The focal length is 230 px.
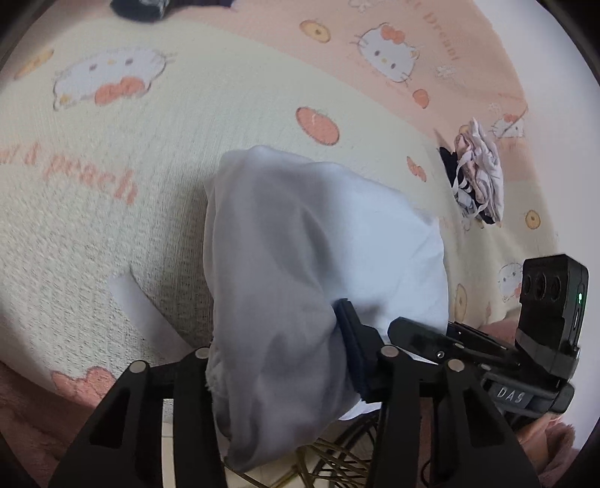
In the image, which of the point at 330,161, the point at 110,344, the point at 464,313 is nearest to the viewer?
the point at 110,344

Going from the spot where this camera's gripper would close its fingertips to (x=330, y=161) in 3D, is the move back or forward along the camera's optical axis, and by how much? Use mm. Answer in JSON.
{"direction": "forward", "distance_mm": 76}

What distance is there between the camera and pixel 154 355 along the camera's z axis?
0.317 ft

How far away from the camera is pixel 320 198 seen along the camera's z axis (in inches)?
4.55

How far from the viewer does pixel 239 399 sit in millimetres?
66

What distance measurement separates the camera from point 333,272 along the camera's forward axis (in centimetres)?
11.4

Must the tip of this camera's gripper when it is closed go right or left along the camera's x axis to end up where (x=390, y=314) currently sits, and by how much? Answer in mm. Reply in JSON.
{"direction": "right", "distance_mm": 60}

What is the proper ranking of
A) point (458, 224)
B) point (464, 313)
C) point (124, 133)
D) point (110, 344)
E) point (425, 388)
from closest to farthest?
point (425, 388) < point (110, 344) < point (124, 133) < point (464, 313) < point (458, 224)

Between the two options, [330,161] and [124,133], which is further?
[330,161]

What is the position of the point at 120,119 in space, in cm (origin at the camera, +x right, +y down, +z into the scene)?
(-12.9, -9.5, 11.2)

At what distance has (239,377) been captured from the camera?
6.9 centimetres

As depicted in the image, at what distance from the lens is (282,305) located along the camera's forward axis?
88mm

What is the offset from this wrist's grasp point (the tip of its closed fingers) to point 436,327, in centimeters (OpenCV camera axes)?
(10.7, 2.4, 1.3)

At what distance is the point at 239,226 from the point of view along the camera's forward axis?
0.095 m

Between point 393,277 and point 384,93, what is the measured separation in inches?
16.50

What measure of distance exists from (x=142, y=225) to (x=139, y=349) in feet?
0.229

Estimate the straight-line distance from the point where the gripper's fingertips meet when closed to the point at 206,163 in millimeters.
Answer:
112

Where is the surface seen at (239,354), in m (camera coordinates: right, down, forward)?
(-0.020, 0.037, 0.074)

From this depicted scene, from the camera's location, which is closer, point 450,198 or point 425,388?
point 425,388

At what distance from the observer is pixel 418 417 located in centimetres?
4.3

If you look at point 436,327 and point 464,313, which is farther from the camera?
point 464,313

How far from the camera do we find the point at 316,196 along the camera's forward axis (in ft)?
0.378

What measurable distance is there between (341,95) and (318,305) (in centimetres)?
29.8

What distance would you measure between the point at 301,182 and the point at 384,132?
25.8 centimetres

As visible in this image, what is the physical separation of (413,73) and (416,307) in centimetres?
60.9

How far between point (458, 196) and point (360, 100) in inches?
10.58

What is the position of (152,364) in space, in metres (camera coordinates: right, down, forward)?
(-0.077, 0.062, 0.095)
